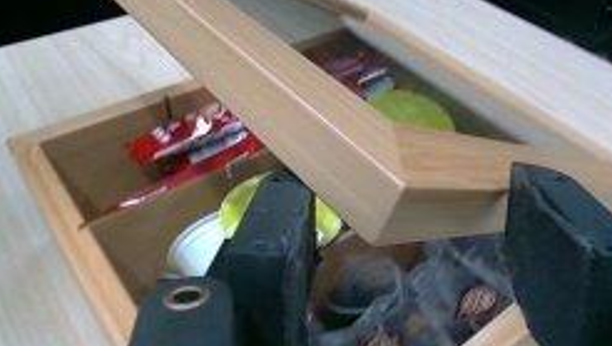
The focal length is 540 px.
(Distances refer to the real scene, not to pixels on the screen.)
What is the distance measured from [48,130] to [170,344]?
25.9 cm

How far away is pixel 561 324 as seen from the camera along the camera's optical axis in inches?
2.87

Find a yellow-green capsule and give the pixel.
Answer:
[411, 108]

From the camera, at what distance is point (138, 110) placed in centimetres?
30.3

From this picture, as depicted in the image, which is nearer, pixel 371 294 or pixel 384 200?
pixel 384 200

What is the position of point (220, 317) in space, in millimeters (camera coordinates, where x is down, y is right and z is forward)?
(17, -10, 66)

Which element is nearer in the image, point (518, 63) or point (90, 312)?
point (90, 312)

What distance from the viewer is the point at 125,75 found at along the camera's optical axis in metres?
0.464

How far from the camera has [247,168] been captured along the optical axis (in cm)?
27.4

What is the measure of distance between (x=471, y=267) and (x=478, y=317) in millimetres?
24

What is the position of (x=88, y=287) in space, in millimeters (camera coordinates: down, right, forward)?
(44, -83, 217)

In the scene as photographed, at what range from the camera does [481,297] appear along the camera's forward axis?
22.5 cm

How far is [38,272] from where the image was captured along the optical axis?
1.036 feet

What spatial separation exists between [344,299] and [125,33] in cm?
37.3

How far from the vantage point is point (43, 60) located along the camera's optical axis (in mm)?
480

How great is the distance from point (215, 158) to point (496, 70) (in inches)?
12.05

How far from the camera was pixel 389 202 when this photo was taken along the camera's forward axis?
3.40 inches

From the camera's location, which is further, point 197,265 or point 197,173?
point 197,173
